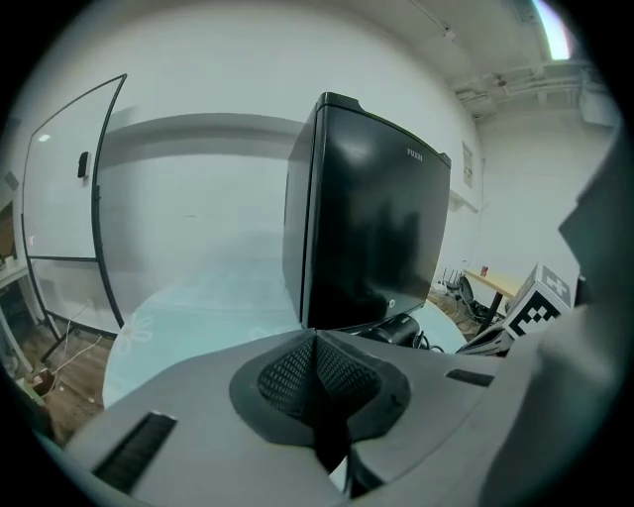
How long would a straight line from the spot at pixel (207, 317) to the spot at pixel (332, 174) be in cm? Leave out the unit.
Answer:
42.5
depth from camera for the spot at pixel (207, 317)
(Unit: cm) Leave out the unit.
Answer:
31.3
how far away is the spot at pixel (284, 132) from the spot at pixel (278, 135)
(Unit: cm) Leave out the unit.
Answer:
3.7
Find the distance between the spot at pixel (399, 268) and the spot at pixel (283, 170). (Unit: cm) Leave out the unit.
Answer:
72.0
